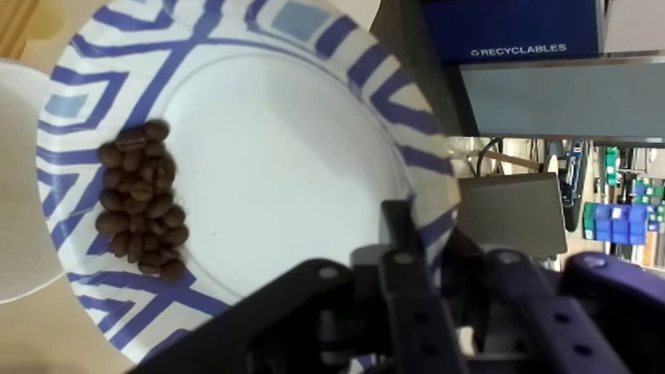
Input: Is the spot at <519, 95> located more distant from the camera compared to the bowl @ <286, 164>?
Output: Yep
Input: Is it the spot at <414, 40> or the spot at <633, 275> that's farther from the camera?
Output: The spot at <414, 40>
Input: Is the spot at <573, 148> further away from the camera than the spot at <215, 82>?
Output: Yep
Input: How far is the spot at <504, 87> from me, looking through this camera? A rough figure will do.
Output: 293 cm
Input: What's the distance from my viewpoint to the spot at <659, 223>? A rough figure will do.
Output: 533 cm
